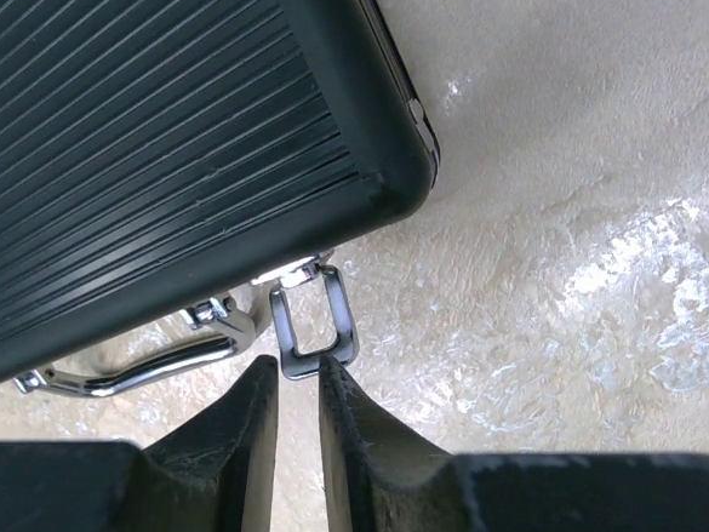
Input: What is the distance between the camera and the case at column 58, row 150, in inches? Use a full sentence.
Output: The range from the camera to the case at column 58, row 150 is 5.6 in.
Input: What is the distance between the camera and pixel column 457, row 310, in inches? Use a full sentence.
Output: The range from the camera to pixel column 457, row 310 is 7.9 in.
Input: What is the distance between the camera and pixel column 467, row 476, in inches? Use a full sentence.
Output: The range from the camera to pixel column 467, row 476 is 1.3 in.
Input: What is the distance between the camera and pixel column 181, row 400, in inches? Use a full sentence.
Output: The range from the camera to pixel column 181, row 400 is 9.7 in.
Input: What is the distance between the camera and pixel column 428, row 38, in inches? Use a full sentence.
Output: The range from the camera to pixel column 428, row 38 is 6.8 in.
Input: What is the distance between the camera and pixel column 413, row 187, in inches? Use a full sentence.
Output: The range from the camera to pixel column 413, row 187 is 5.1 in.
